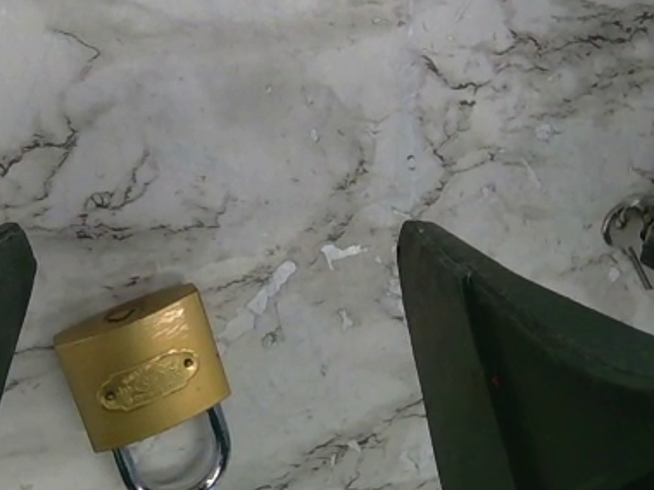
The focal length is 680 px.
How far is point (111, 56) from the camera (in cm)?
21.6
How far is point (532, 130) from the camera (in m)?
0.267
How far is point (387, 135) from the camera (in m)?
0.248
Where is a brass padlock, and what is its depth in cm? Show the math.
Pixel: (142, 366)
Endpoints: (86, 431), (225, 378)
Span in pixels = sqrt((225 - 86)^2 + (431 - 378)^2) = 149 px
Actual span: about 4.6 cm
Distance = focal length * actual span / span in pixels = 680 * 4.6 / 149 = 21.0 cm
